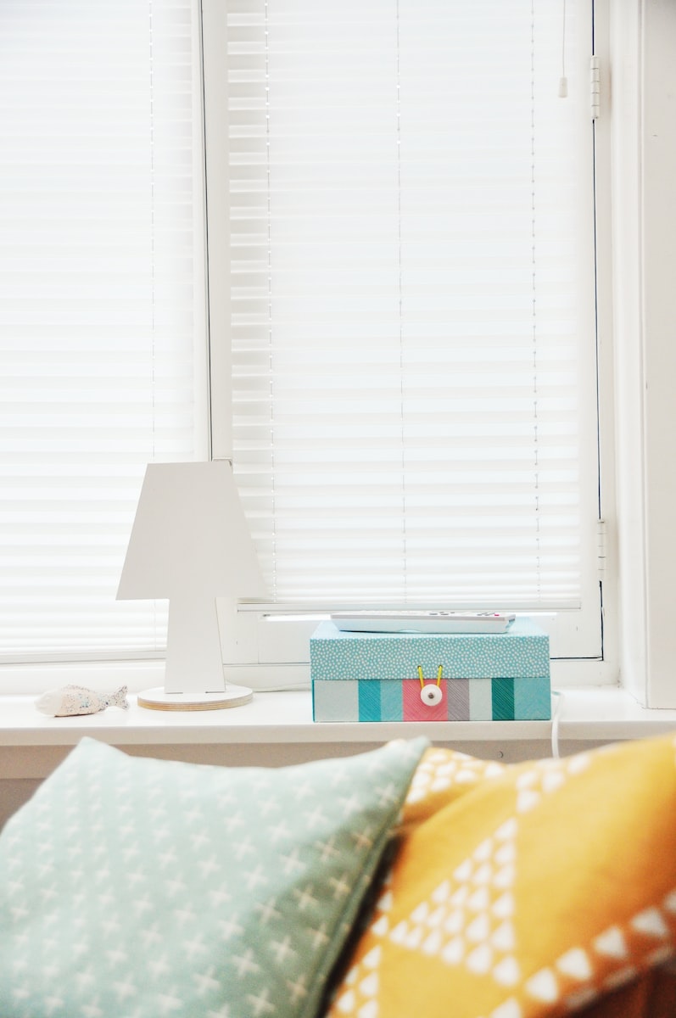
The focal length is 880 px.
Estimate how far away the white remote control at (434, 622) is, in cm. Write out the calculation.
Opposite edges: (331, 620), (514, 620)
True size parallel to the image plane ≈ 29.6 cm
Apparent size = 514 − 331 = 183 px
Depth = focal length × true size / apparent size = 880 × 29.6 / 183 = 142.3 cm
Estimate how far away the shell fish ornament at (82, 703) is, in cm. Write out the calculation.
Opposite edges: (36, 704), (127, 696)
True size parallel to the image plane ≈ 15.1 cm
Apparent size = √((127 − 36)² + (704 − 696)²) = 91 px
Depth = focal length × true size / apparent size = 880 × 15.1 / 91 = 146.0 cm
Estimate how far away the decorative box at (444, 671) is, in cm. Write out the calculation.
Opposite edges: (310, 670), (550, 670)
True size parallel to the image plane ≈ 37.3 cm
Apparent size = 550 − 310 = 240 px
Depth = focal length × true size / apparent size = 880 × 37.3 / 240 = 136.8 cm
